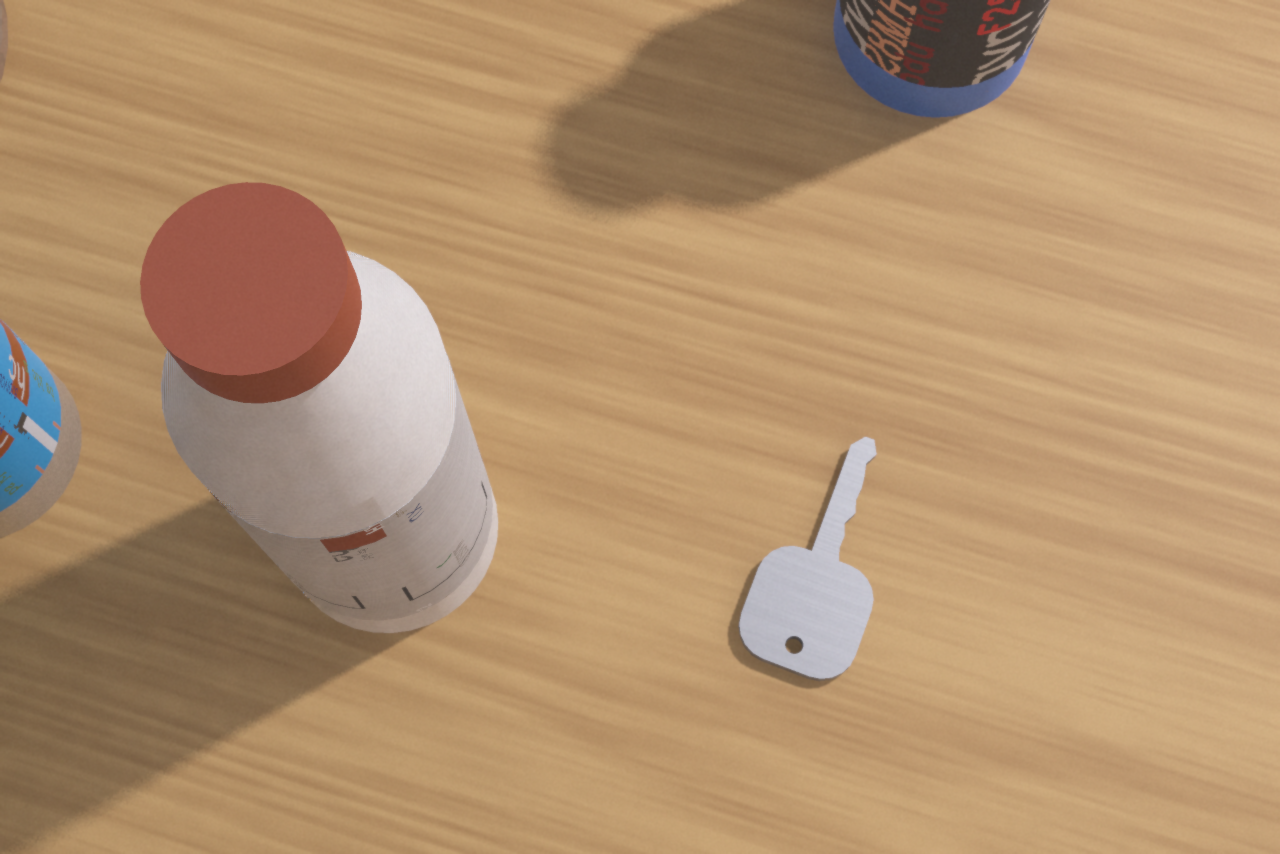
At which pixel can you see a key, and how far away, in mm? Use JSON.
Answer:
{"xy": [813, 591], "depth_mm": 390}

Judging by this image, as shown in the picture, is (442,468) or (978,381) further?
(978,381)

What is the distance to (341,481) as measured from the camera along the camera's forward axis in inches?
11.32

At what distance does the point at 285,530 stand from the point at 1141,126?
0.778ft

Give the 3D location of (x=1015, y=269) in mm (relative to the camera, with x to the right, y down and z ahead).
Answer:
(88, -37, 416)

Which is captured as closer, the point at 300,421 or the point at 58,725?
the point at 300,421

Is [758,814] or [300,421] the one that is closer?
[300,421]

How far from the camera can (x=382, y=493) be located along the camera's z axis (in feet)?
0.970

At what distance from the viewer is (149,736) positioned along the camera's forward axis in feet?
1.265

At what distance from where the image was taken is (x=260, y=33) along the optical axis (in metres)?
0.436

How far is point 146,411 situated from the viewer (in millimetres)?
408

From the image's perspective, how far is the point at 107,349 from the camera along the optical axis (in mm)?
412

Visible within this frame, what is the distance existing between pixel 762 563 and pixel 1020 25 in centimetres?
13.2

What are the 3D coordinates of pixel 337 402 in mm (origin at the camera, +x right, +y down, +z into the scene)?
(-47, -4, 274)

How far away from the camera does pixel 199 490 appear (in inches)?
15.83

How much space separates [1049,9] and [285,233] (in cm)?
24.6

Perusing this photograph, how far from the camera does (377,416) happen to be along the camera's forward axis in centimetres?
28.3

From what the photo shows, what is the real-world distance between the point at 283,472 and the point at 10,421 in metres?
0.109
